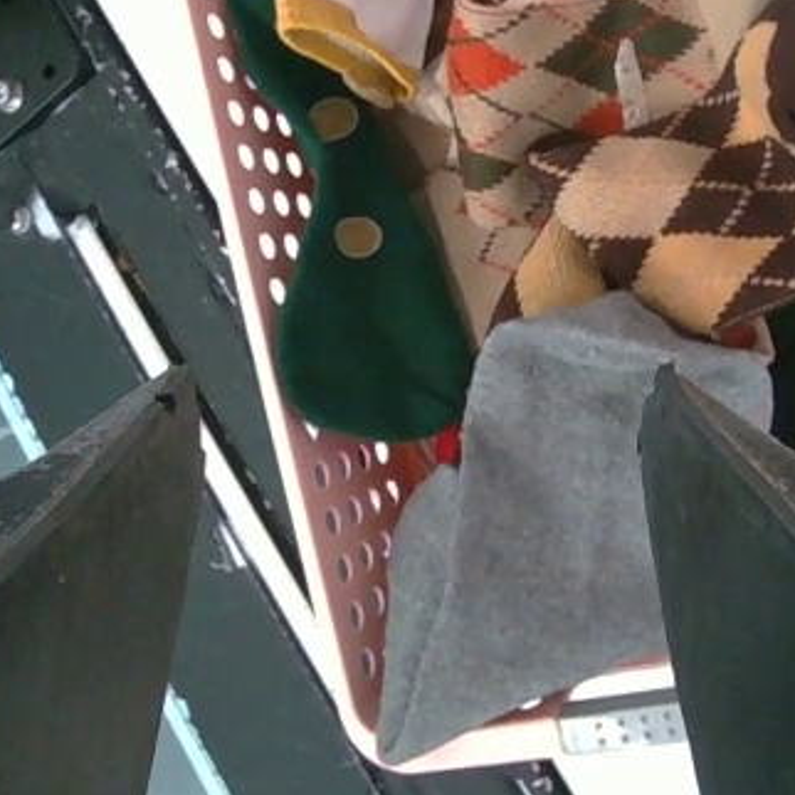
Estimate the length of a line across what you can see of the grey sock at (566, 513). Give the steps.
Physical span ~ 12.6 cm
Endpoints: (472, 729), (653, 315)
Span in the image = sqrt((653 - 472)**2 + (729 - 315)**2) = 452 px
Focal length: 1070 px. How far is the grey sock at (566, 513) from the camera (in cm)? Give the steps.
Depth = focal length * physical span / span in the image = 1070 * 12.6 / 452 = 29.8 cm
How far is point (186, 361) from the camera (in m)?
0.434
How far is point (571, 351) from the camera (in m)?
0.307
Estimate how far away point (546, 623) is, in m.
0.303
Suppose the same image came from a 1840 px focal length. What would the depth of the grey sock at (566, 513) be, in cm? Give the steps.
Depth = focal length * physical span / span in the image = 1840 * 12.6 / 452 = 51.3 cm
